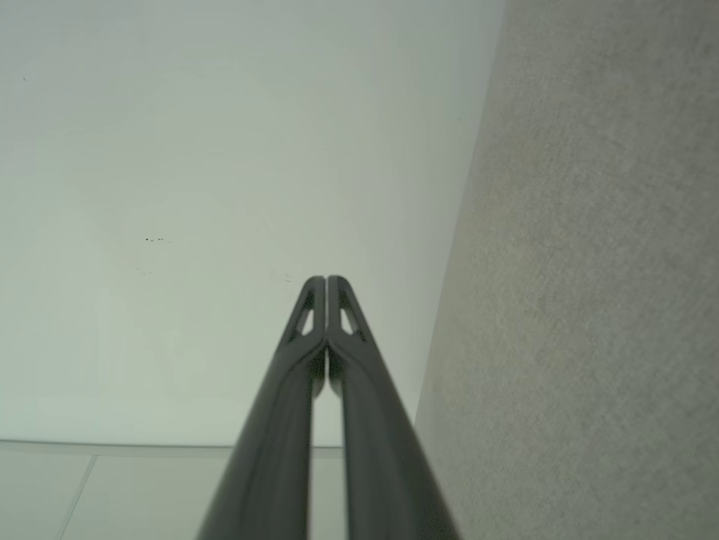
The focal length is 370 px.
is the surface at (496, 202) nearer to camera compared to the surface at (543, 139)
no
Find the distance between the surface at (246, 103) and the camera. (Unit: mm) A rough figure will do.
509
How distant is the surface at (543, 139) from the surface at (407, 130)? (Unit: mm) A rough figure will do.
338
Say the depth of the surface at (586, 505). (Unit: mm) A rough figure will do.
198
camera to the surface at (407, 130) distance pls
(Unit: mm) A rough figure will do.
545
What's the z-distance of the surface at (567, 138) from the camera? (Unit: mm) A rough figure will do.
212
